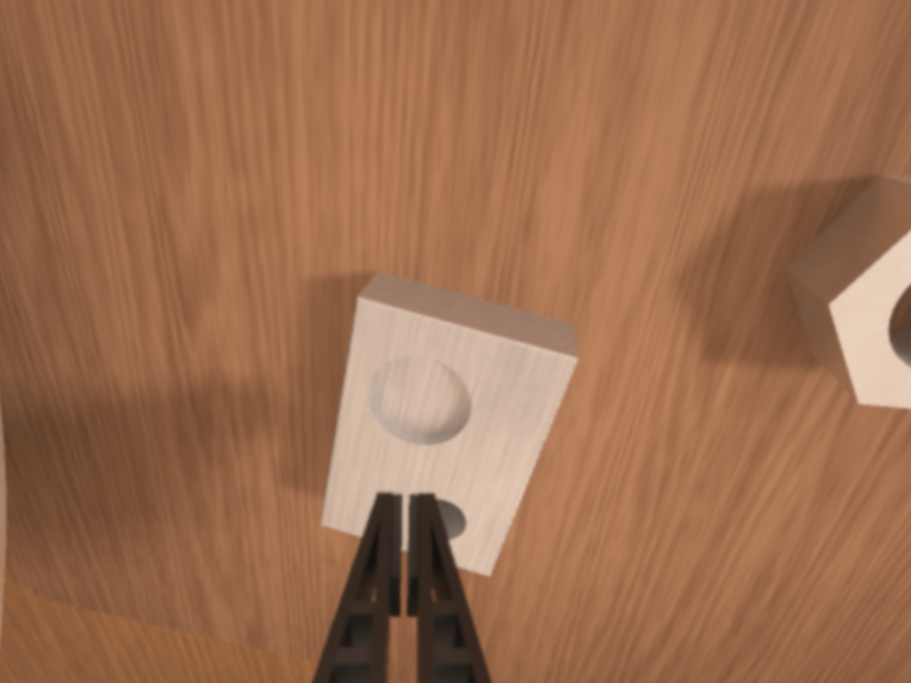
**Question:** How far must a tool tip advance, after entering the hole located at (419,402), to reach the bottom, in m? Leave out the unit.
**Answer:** 0.004

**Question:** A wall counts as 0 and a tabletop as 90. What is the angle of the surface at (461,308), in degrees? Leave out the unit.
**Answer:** 0

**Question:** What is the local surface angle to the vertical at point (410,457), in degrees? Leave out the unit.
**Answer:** 90

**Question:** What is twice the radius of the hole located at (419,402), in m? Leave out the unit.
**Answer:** 0.024

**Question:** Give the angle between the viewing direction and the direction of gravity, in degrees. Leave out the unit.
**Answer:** 27

